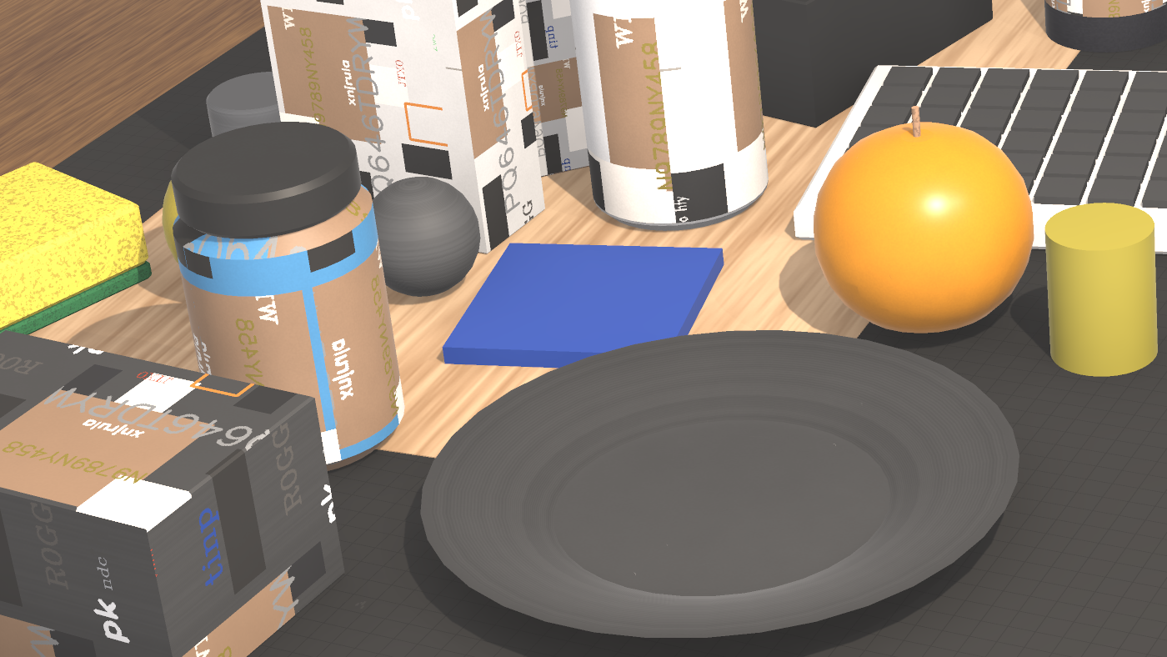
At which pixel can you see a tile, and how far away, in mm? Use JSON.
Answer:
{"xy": [581, 303], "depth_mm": 1071}

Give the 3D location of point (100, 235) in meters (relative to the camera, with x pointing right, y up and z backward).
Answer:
(-0.176, 0.034, -1.120)

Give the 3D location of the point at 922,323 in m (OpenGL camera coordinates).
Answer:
(0.112, 0.002, -1.014)

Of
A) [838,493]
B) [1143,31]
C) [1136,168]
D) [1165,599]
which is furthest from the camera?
[1143,31]

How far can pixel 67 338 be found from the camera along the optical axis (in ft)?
3.627

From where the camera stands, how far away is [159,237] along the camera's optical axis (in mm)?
1174

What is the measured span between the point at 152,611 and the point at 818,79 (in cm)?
42.2

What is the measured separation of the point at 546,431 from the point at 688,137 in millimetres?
168

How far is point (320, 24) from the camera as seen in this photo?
1.121m

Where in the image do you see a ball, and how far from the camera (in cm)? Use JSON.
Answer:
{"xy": [425, 235], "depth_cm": 107.7}

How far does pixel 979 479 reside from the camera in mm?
922

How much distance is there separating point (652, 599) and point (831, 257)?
0.562 feet

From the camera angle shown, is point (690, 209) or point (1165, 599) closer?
point (1165, 599)

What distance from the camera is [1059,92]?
1159mm

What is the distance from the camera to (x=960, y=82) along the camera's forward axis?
1.177 m

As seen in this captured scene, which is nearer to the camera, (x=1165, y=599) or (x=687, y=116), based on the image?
(x=1165, y=599)

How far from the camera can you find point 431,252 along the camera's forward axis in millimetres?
1078

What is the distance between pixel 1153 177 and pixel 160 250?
0.370 meters

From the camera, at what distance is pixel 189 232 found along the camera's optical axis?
97.0 centimetres
